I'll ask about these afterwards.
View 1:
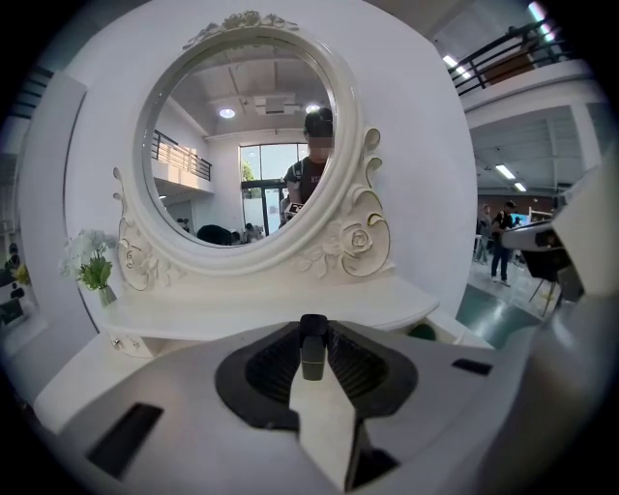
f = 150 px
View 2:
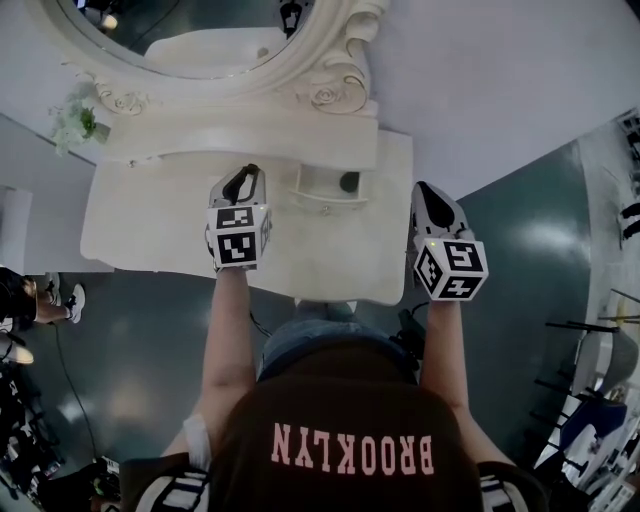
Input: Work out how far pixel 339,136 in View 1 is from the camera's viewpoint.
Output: The distance from the camera to pixel 339,136 in View 1 is 8.9 inches.
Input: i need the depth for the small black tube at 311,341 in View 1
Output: The image puts the small black tube at 311,341 in View 1 at a depth of 3.7 inches.
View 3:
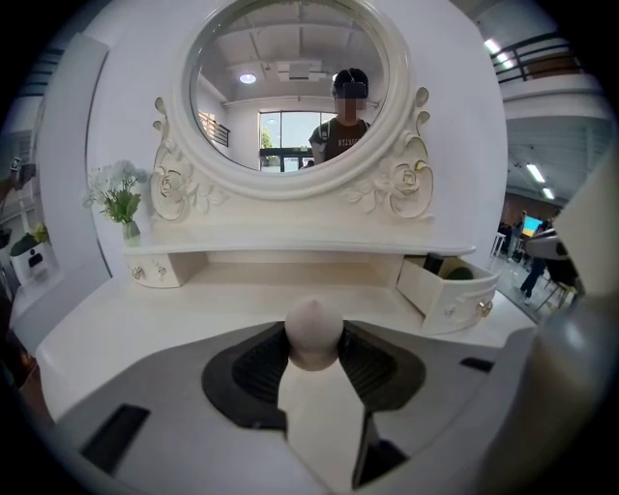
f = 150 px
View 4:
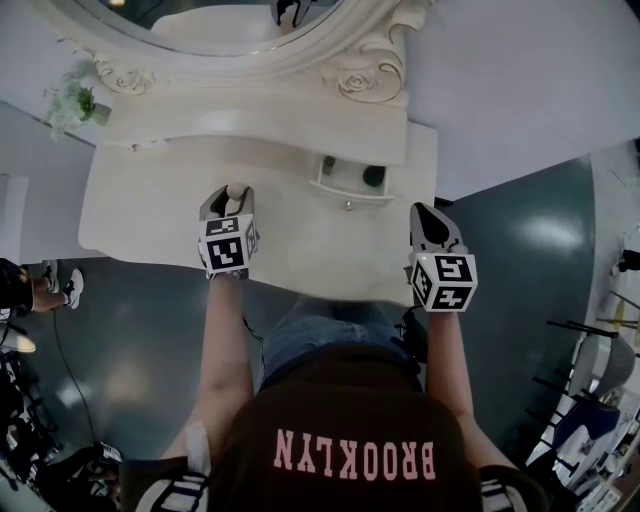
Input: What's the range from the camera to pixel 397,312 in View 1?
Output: The range from the camera to pixel 397,312 in View 1 is 7.8 inches.
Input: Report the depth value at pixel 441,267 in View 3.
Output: Relative to the camera, pixel 441,267 in View 3 sits at a depth of 6.3 inches.
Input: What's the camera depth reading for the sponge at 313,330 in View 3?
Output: The z-distance from the camera to the sponge at 313,330 in View 3 is 3.1 inches.
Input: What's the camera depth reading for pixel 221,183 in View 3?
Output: Pixel 221,183 in View 3 is at a depth of 9.5 inches.
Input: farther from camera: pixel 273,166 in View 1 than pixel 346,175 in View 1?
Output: yes
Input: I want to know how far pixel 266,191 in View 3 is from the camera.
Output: Pixel 266,191 in View 3 is at a depth of 10.1 inches.
